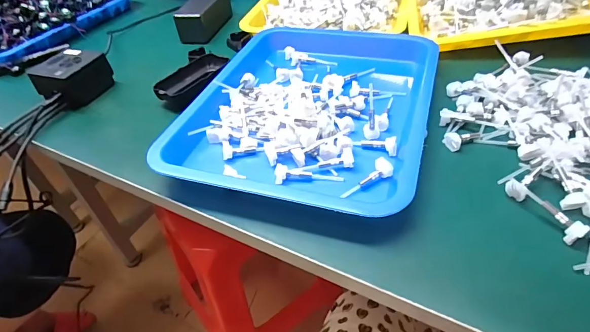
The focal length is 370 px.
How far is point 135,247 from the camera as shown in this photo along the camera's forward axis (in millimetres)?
1221

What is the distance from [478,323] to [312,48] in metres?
0.414

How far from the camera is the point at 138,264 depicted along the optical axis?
4.086 feet

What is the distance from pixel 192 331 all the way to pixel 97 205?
1.506 feet

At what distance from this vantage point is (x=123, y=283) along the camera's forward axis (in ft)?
4.033

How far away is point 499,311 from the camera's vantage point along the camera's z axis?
303 mm

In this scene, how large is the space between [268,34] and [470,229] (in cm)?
39.1

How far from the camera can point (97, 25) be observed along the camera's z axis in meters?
0.736

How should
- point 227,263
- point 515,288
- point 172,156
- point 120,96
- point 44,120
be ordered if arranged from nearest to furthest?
point 515,288 → point 172,156 → point 44,120 → point 120,96 → point 227,263

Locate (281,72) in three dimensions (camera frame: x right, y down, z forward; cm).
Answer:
(-1.9, -12.7, 50.9)

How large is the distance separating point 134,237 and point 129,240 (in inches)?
0.84

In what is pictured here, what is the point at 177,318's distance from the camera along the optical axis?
1.067 metres

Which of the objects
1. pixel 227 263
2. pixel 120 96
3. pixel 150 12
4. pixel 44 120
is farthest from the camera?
pixel 150 12

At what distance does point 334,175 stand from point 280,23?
1.192 ft

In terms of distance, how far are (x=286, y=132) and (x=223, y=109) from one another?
0.090 meters

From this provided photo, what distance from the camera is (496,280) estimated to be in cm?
31.0

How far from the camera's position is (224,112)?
1.425 feet

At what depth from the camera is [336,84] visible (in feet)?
1.555

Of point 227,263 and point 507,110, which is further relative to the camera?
point 227,263

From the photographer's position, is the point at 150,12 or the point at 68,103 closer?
the point at 68,103

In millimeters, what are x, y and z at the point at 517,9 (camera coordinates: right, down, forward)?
(304, -213, 510)

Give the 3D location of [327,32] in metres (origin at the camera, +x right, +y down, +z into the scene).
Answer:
(0.048, -0.201, 0.563)

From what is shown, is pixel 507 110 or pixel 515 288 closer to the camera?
pixel 515 288
